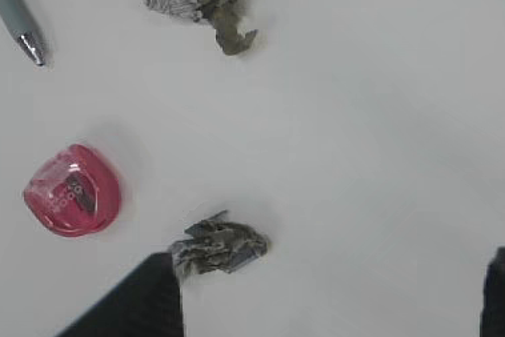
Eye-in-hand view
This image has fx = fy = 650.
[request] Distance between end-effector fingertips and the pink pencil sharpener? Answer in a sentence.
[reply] Right now, the pink pencil sharpener is 224 mm from the gripper tips.
